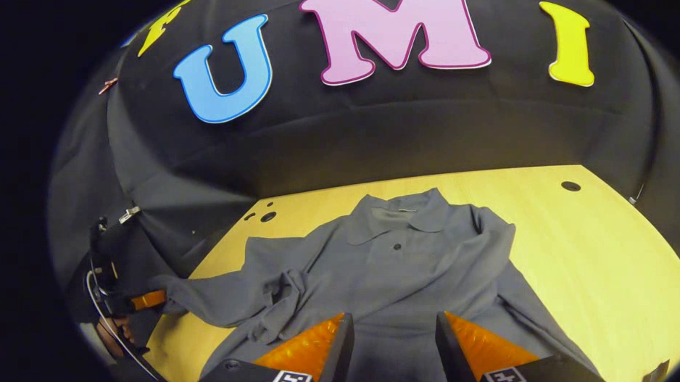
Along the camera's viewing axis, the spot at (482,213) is 362 millimeters out.
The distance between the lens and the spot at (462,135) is 504 millimeters.
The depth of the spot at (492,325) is 188 millimeters.
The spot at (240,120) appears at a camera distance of 577 millimeters.
